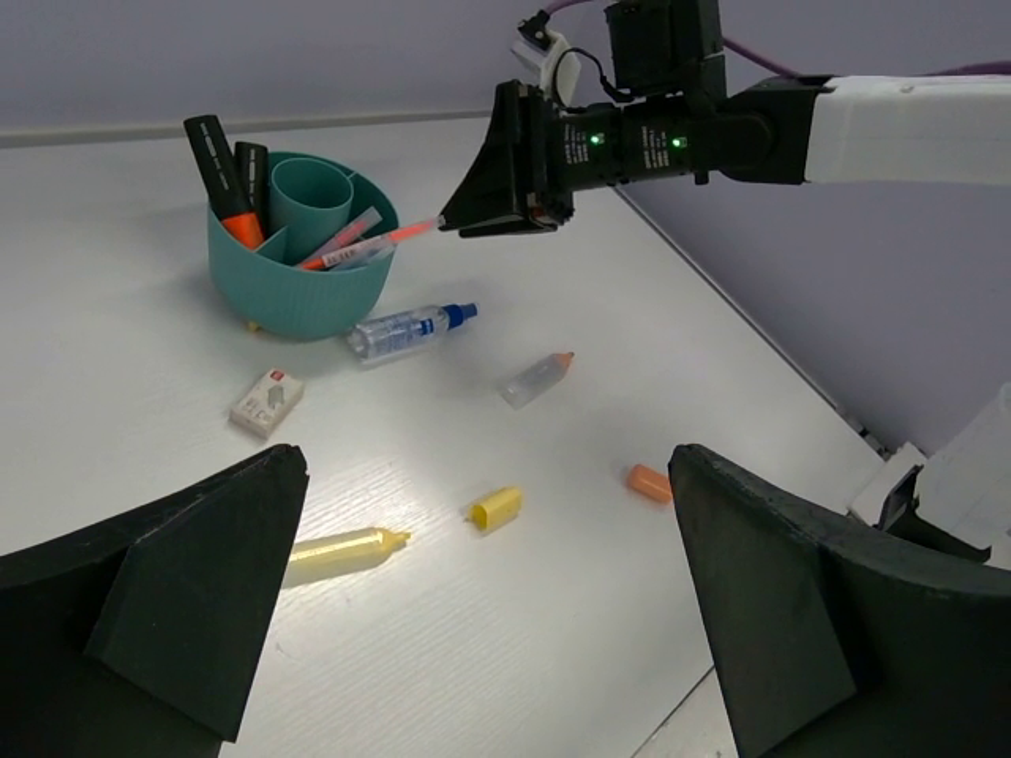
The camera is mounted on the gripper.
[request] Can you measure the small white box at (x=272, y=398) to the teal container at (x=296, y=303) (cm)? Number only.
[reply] 7.4
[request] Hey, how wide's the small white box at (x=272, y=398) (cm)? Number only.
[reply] 3.3
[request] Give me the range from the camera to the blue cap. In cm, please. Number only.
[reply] 58.6
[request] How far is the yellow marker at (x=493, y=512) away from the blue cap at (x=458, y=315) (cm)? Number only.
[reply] 20.1
